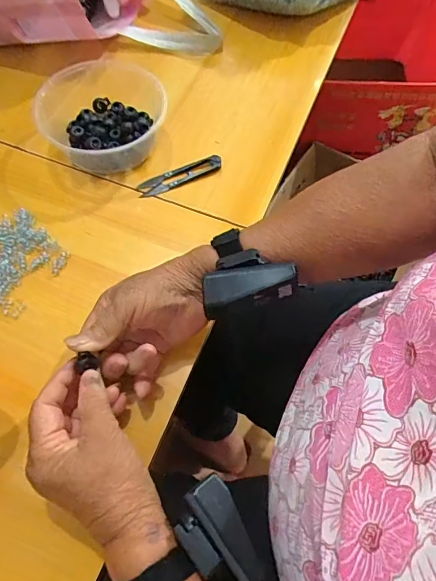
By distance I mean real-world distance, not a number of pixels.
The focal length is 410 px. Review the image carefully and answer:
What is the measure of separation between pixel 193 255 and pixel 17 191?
0.845ft

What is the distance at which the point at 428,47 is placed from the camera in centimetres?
101.1

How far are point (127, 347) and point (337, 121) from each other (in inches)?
27.75

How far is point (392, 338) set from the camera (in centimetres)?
23.5

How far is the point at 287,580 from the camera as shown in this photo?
286mm

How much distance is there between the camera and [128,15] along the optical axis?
60.9cm

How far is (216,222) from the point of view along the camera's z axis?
45.4 cm

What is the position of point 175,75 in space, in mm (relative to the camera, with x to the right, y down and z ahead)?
(-59, -301, 577)

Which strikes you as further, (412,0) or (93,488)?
(412,0)

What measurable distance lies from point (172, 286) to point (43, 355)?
15.4 cm

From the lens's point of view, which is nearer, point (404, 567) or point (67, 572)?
point (404, 567)

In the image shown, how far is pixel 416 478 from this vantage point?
0.648 ft

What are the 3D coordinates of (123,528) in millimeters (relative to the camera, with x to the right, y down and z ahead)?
(-62, 155, 268)

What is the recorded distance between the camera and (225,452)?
0.750m

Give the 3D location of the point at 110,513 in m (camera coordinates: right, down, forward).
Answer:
(-0.071, 0.146, 0.270)

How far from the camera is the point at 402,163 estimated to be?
0.939 feet

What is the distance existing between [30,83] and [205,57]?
9.27 inches

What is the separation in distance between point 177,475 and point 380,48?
42.60 inches

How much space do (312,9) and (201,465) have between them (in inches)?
28.76

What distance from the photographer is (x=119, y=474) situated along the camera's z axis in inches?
11.03

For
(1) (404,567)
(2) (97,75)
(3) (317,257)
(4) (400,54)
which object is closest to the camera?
(1) (404,567)

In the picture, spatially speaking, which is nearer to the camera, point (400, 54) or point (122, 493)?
point (122, 493)

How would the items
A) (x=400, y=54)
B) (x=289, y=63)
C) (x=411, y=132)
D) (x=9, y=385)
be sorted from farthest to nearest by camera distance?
(x=400, y=54) → (x=411, y=132) → (x=289, y=63) → (x=9, y=385)
